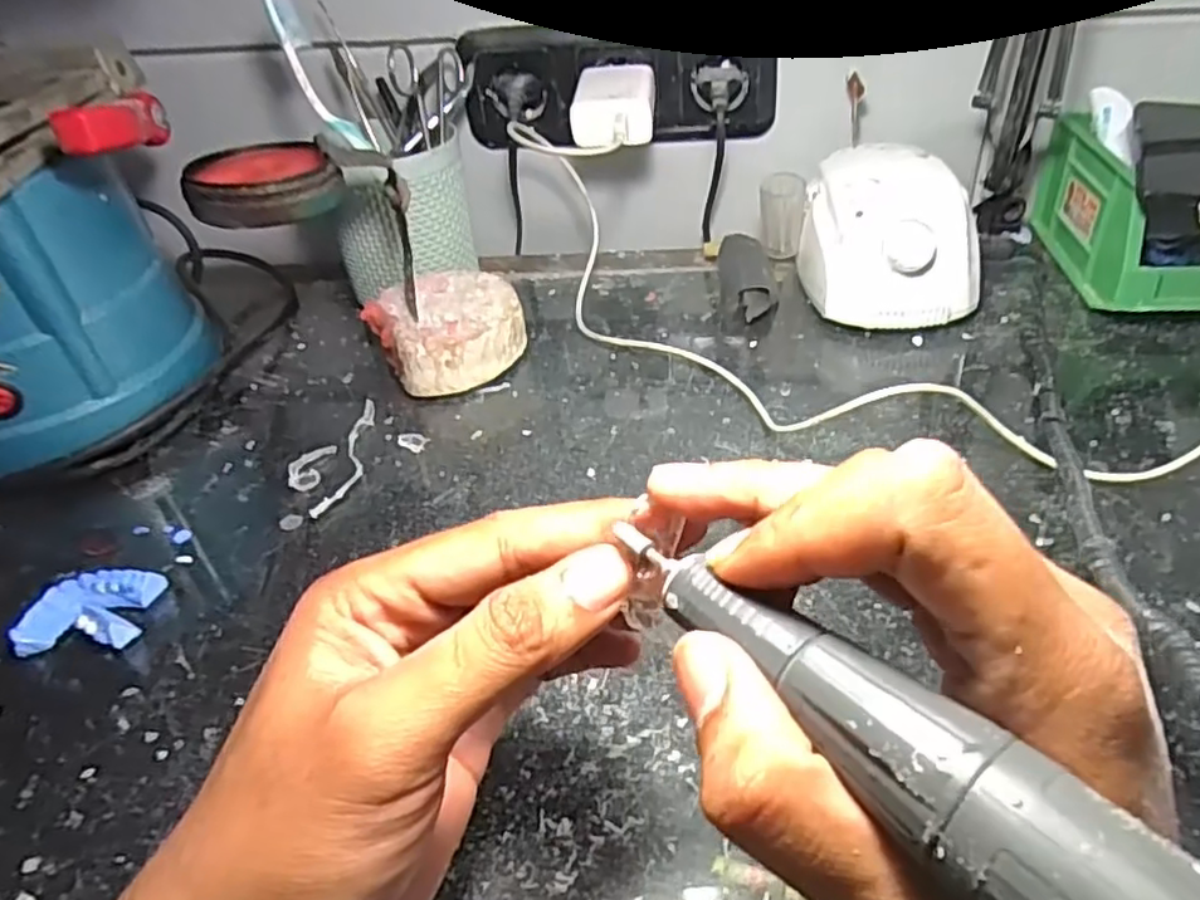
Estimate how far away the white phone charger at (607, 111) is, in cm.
52.7
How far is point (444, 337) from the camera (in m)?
0.476
